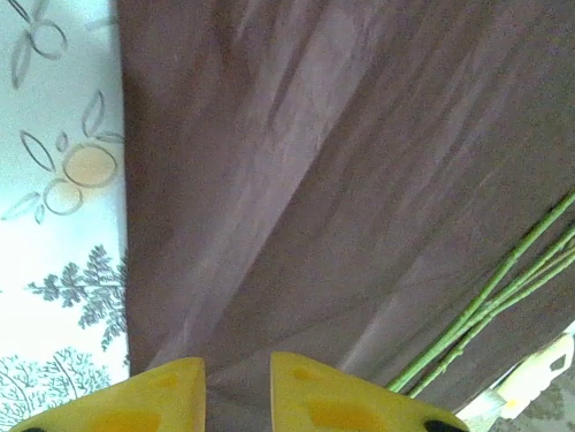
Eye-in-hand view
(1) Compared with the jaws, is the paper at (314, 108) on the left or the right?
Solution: right
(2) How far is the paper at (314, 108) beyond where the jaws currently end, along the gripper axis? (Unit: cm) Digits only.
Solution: 7
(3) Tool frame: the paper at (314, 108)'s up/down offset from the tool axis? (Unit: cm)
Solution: 4 up
